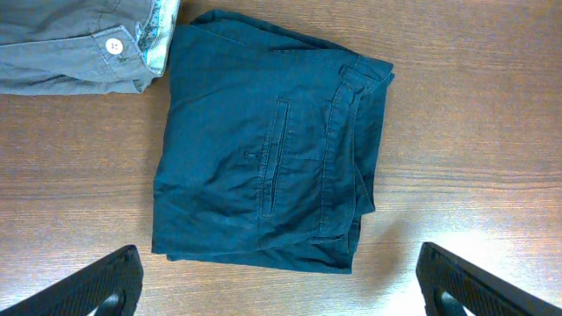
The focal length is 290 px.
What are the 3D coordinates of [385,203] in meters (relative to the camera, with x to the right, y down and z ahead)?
(0.138, 0.060, 0.382)

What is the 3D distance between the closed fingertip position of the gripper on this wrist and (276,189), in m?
0.23

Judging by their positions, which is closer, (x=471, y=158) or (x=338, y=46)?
(x=338, y=46)

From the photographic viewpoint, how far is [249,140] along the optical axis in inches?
12.73

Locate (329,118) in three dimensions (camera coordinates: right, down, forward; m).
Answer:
(0.057, -0.048, 0.341)

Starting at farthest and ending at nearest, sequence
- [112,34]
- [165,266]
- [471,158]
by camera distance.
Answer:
[471,158] → [165,266] → [112,34]

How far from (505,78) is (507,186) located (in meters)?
0.16

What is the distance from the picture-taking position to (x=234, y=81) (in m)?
0.30

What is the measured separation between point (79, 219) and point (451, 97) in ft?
1.65

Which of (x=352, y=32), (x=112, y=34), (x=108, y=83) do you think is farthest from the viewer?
(x=352, y=32)

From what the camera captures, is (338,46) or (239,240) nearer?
(239,240)

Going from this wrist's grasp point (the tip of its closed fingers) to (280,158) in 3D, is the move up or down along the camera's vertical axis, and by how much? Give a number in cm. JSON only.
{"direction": "up", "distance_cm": 3.4}

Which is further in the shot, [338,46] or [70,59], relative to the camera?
[338,46]

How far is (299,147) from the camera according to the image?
33.6 centimetres

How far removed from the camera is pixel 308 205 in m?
0.33

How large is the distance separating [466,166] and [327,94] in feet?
0.78

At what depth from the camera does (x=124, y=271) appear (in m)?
0.09

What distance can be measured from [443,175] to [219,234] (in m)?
0.31

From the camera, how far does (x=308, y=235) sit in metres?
0.33

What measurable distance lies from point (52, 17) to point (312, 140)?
0.29 m

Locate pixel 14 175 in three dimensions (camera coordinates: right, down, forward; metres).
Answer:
(-0.295, 0.018, 0.311)

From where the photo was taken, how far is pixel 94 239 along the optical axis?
323 millimetres

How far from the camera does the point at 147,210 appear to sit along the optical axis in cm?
33.3

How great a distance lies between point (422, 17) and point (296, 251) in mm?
364

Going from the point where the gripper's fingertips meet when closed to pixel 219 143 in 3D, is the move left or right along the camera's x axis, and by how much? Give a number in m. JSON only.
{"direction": "left", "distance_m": 0.067}

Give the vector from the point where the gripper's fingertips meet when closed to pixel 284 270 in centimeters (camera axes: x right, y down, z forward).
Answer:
(0.4, 10.8, 26.3)

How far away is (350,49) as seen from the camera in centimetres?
37.8
